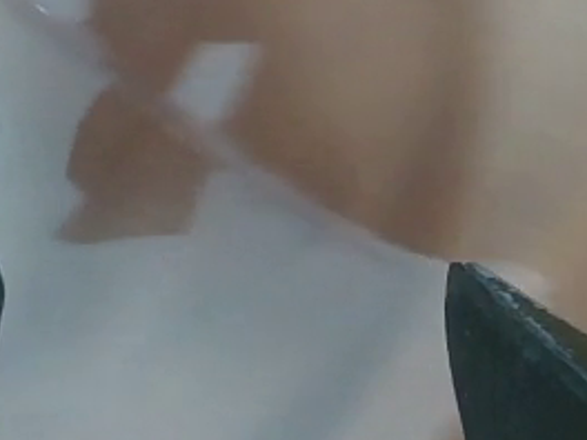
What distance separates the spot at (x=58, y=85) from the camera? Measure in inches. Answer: 6.9 inches
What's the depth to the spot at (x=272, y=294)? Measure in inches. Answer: 7.8 inches
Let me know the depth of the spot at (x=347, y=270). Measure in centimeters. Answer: 19.8 centimeters
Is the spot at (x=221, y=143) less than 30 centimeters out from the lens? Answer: yes
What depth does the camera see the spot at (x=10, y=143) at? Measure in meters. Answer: 0.177 meters
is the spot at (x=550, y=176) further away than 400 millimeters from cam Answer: no
